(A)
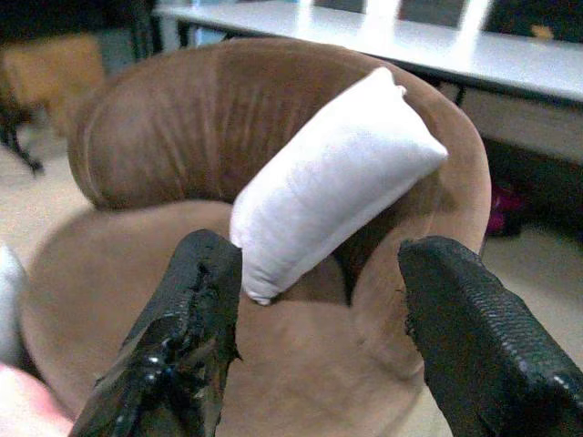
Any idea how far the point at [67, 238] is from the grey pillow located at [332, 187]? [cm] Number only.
56.8
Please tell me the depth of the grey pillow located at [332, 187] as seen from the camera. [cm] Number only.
54.5
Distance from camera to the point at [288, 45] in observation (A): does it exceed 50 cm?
Yes.
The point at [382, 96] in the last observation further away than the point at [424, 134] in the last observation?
Yes.
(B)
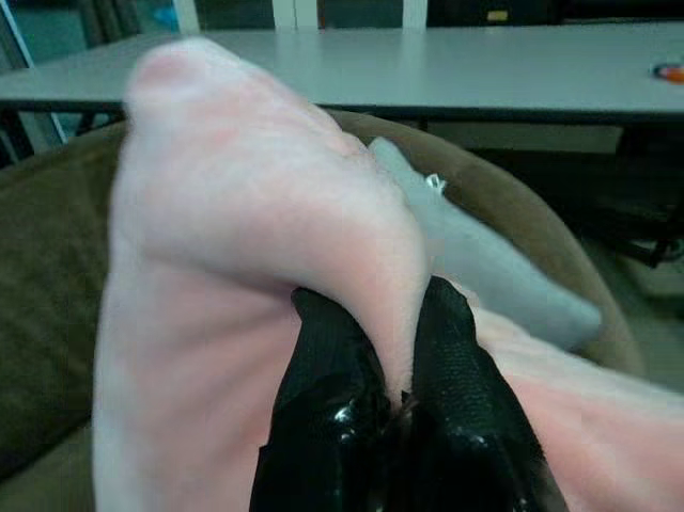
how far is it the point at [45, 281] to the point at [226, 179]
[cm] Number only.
56.3
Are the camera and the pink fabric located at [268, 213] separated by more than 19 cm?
No.
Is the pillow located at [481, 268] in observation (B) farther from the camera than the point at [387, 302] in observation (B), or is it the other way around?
pillow located at [481, 268] in observation (B)
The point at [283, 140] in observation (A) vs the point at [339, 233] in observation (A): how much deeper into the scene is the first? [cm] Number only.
22.5
